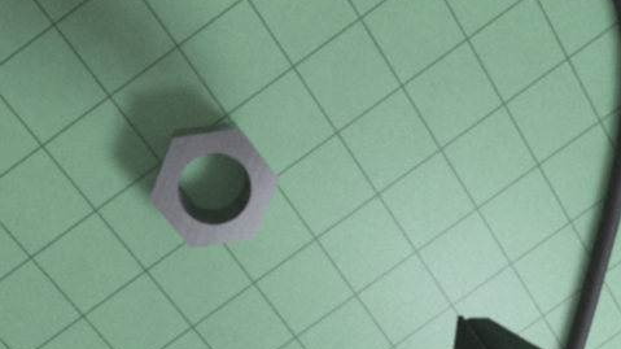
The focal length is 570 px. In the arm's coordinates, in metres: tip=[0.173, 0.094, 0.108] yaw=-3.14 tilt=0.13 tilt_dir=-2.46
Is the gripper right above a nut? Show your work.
Nut: at (223, 218)
Going straight down, the gripper lands at: (184, 237)
Error right in the picture ~ 0.011 m
Error up in the picture ~ 0.009 m
Picture right, in the arm's axes = (cos(yaw), sin(yaw)) = (cos(-3.14), sin(-3.14)) = (-1.000, -0.002)
Picture up, in the arm's axes = (-sin(yaw), cos(yaw)) = (0.002, -1.000)
Move = error right * picture right + error up * picture up = 0.011 * (-1.000, -0.002) + 0.009 * (0.002, -1.000) = (-0.011, -0.009) m
New position = tip + move = (0.173, 0.094) + (-0.011, -0.009) = (0.162, 0.085) m
Distance to move = sqrt((-0.011)**2 + (-0.009)**2) = 0.014 m
Lined up (within 0.02 m)? 0.014 < 0.02, so yes
